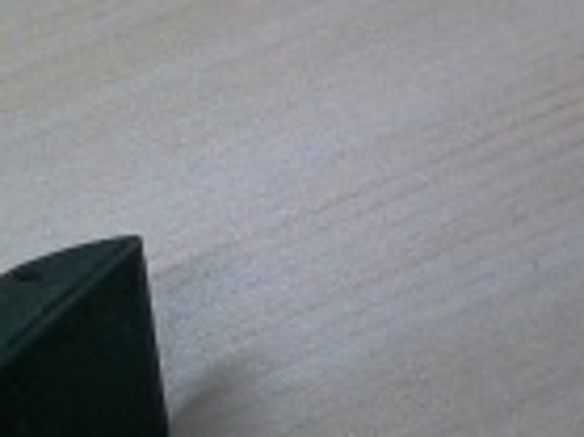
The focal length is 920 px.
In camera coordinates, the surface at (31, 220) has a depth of 12.1 cm.
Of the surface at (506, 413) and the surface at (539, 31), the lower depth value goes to the surface at (506, 413).
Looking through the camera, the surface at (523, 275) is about 10.4 cm away.
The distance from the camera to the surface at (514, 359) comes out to 10.0 cm.
